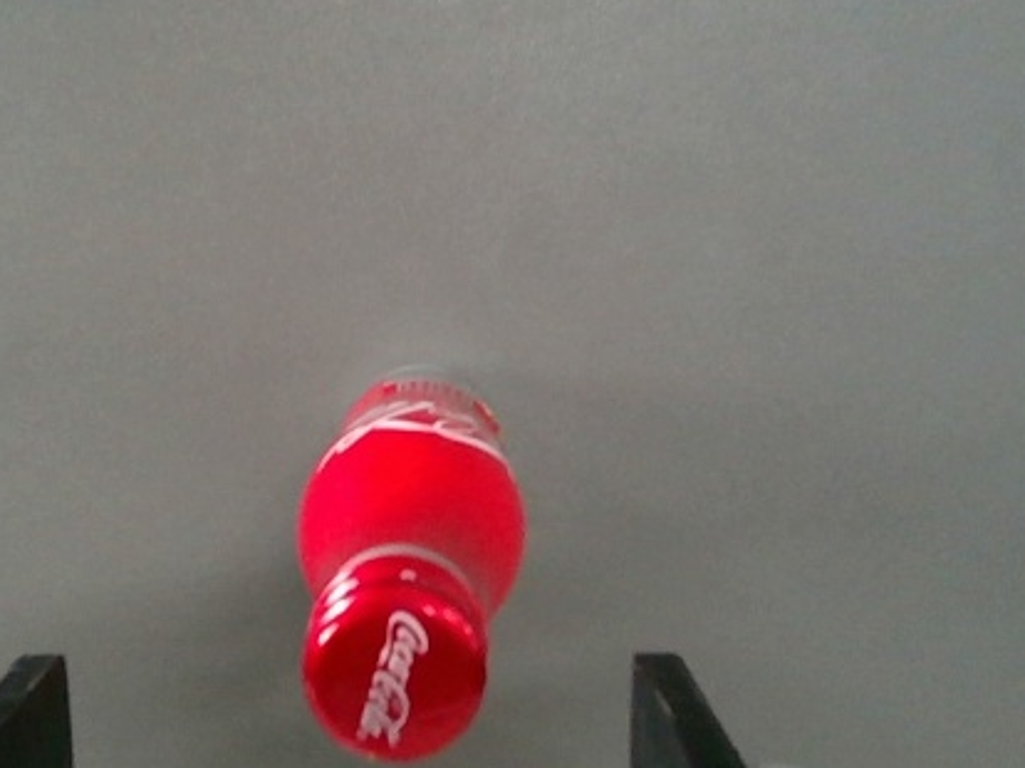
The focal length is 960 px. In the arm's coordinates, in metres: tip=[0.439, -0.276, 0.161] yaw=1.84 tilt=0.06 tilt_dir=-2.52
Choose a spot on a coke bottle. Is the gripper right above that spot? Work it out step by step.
Coke bottle: pixel (409, 543)
Where the gripper would land: (340, 671)
Error right in the image: about 0.012 m
Error up in the image: about 0.023 m
Image right, in the arm's axes = (cos(yaw), sin(yaw)) = (cos(1.84), sin(1.84)) = (-0.266, 0.964)
Image up, in the arm's axes = (-sin(yaw), cos(yaw)) = (-0.964, -0.266)
Move = error right * image right + error up * image up = 0.012 * (-0.266, 0.964) + 0.023 * (-0.964, -0.266) = (-0.025, 0.005) m
Target = tip + move = (0.439, -0.276) + (-0.025, 0.005) = (0.414, -0.271) m
Distance to move = sqrt((-0.025)^2 + 0.005^2) = 0.025 m
Lined up (within 0.02 m)? 0.025 >= 0.02, so no
